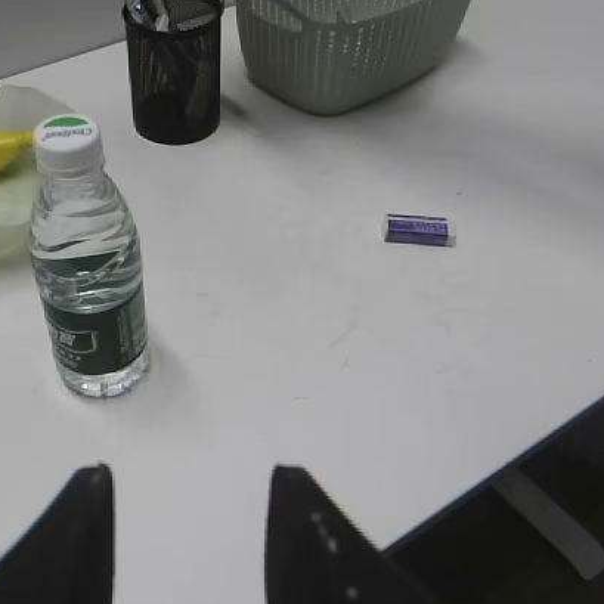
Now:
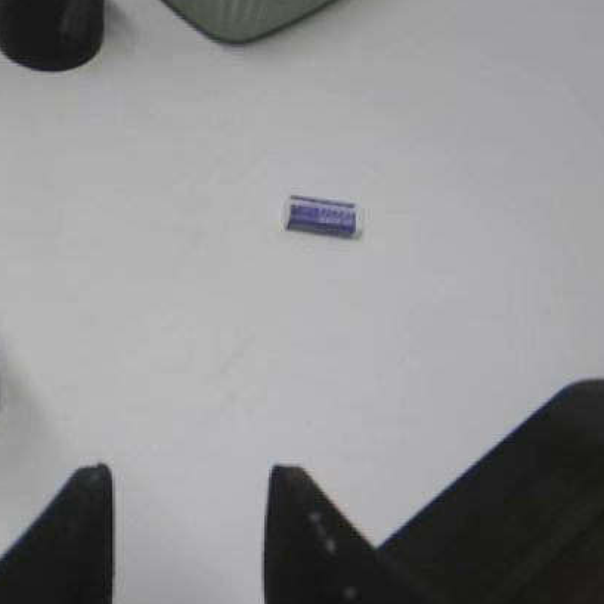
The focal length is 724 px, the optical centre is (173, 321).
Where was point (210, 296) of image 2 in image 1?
[320, 290]
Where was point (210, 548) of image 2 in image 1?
[334, 476]
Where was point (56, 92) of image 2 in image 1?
[184, 158]
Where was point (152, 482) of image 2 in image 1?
[279, 425]
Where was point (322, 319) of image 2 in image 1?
[423, 305]
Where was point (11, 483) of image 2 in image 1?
[158, 425]
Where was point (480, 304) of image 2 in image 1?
[572, 291]
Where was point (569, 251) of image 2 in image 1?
out of view
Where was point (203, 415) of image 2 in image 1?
[320, 377]
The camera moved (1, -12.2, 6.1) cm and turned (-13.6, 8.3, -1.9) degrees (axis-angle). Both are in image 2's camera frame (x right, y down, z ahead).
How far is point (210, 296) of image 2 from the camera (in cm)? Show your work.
Match in image 1: (320, 290)
Lens distortion: small
Corrected for the turn = (320, 290) rotated by (13.6, -8.3, 1.9) degrees = (220, 118)
Shift in y = 118 − 296 = -178 px
Pixels from centre = 118 − 321 = -203 px
Depth = (focal length × move down − pixels from centre × move ahead) ÷ shift = (724 × (-12.2) − (-203) × 6.1) ÷ (-178) = (-8832.8 − (-1238.3)) ÷ (-178) = -7594.5 ÷ (-178) = 42.7 cm
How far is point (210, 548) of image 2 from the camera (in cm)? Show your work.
Match in image 1: (334, 476)
Lens distortion: small
Corrected for the turn = (334, 476) rotated by (13.6, -8.3, 1.9) degrees = (222, 304)
Shift in y = 304 − 548 = -244 px
Pixels from centre = 304 − 321 = -17 px
Depth = (focal length × move down − pixels from centre × move ahead) ÷ shift = (724 × (-12.2) − (-17) × 6.1) ÷ (-244) = (-8832.8 − (-103.7)) ÷ (-244) = -8729.1 ÷ (-244) = 35.8 cm
